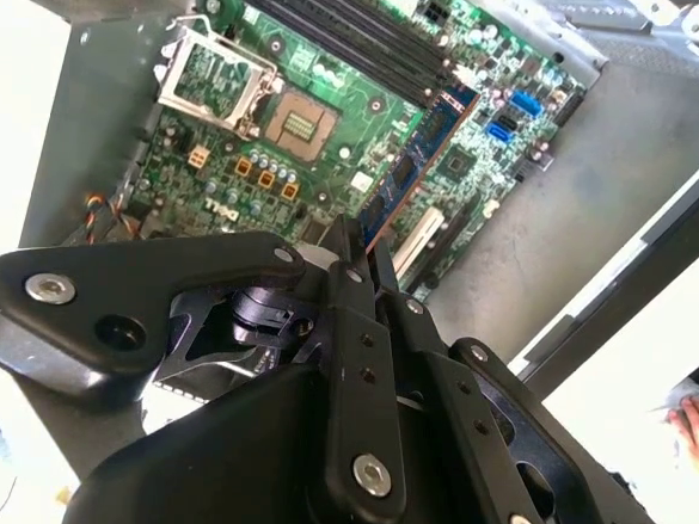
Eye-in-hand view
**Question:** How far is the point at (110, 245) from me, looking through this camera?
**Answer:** 8.3 cm

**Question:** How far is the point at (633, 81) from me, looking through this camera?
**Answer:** 28.9 cm

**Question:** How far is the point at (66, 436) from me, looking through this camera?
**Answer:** 6.2 cm

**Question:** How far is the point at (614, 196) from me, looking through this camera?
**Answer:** 26.3 cm

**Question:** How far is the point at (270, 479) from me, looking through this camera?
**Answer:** 6.4 cm

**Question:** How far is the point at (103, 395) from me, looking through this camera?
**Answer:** 6.5 cm

